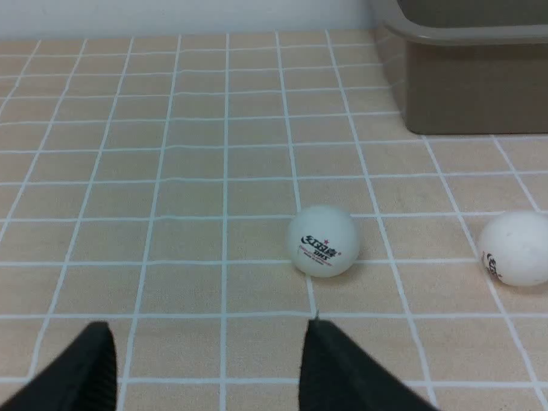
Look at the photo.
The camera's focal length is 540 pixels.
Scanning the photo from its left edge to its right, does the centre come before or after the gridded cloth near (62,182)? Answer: after
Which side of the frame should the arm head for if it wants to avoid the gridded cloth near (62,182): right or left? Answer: right
